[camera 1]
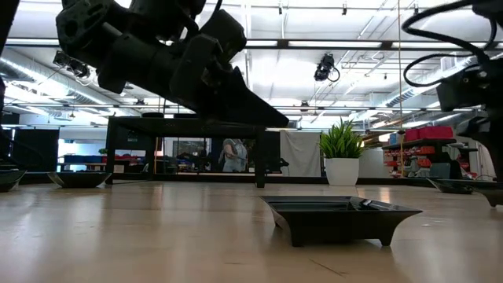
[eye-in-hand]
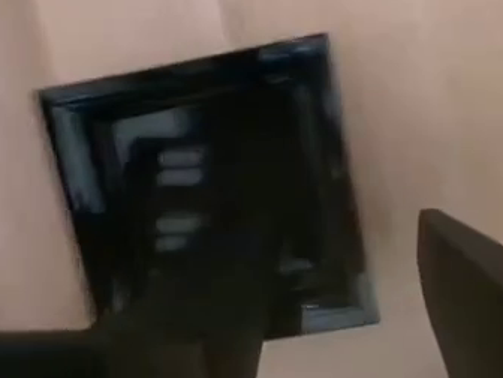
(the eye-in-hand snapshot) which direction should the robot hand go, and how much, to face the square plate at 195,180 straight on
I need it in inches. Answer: Left 1.3 inches, up 0.5 inches
